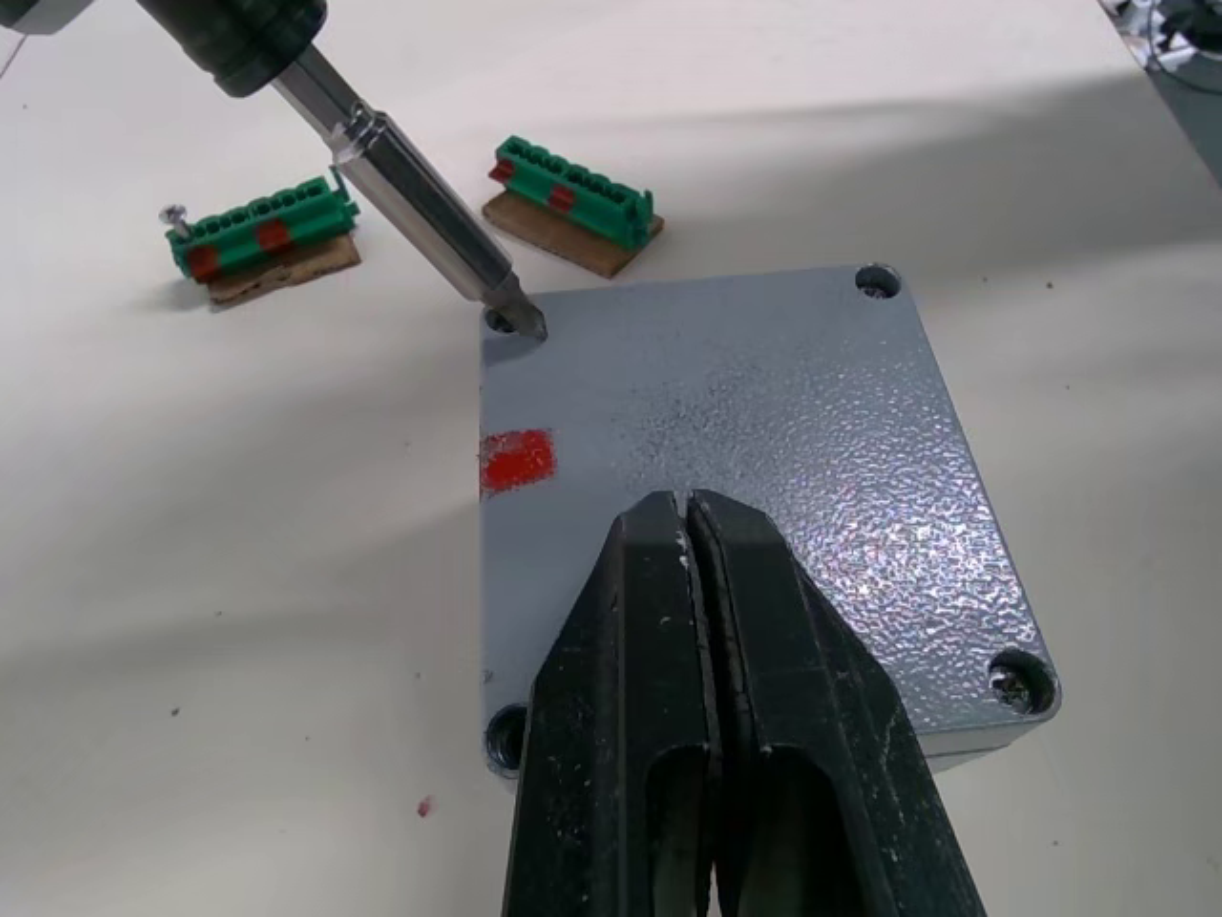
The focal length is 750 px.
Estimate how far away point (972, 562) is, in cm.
9.9
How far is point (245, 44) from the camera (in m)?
0.076
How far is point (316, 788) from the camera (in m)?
0.124
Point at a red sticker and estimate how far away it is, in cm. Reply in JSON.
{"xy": [518, 461], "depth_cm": 10.6}
